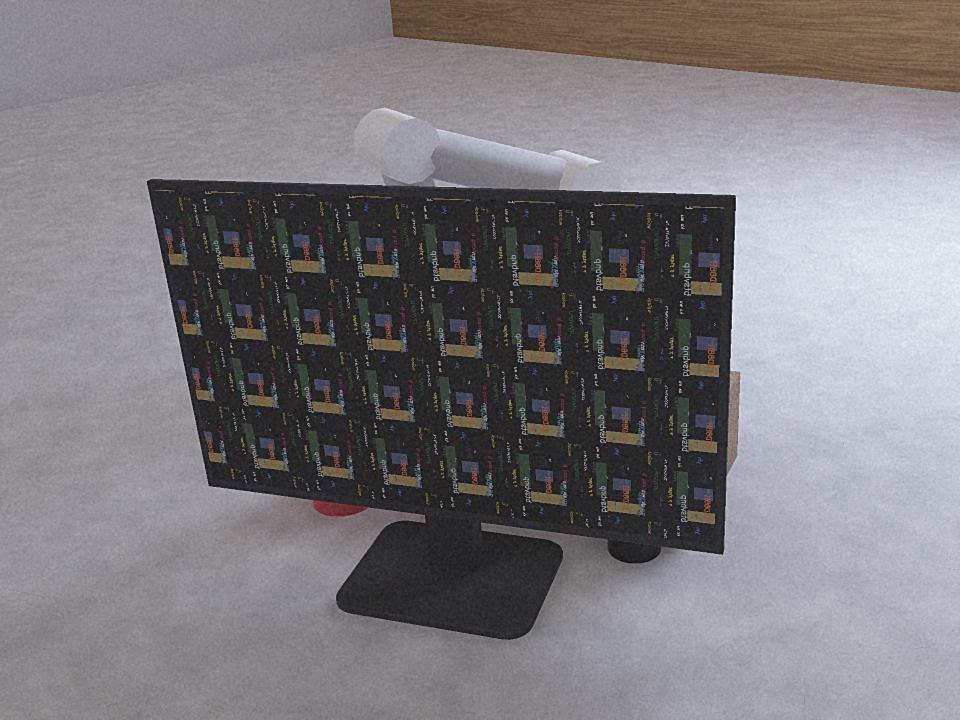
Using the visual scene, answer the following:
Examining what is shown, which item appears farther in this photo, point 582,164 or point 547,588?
point 582,164

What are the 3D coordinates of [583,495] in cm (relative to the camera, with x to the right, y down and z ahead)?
(10.4, 13.6, 106.9)

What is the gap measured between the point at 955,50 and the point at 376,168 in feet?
7.728

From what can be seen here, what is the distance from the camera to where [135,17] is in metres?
4.248

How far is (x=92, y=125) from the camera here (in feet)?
11.930

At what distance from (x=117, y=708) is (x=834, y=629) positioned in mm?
705

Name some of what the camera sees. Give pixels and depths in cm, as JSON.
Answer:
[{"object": "monitor", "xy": [460, 372], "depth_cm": 105.5}]

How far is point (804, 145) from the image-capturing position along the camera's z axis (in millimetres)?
2757

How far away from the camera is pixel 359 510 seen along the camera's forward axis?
4.304 ft

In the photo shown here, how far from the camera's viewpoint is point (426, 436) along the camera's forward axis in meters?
1.101

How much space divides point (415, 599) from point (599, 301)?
0.389 m

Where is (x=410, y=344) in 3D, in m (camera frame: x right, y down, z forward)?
(-0.069, -0.015, 1.060)

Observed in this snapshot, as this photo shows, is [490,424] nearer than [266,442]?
Yes

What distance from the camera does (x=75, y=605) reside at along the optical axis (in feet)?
3.872

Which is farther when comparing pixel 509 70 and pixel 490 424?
pixel 509 70

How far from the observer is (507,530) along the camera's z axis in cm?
125.6

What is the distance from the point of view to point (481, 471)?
1098mm

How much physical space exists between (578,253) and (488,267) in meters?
0.089
